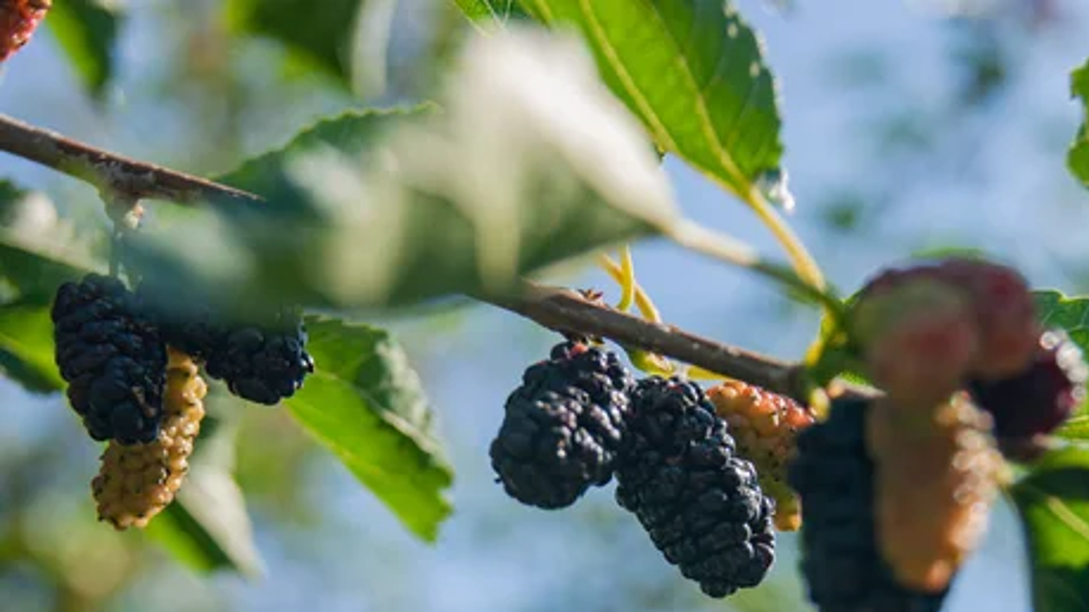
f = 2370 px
### width of the ripening yellow mulberry at <931, 487>?
1.0 cm.

### What's the distance to the green leaf at <437, 195> from the camera position?
(A) 18.8 cm (B) 10.1 cm
A

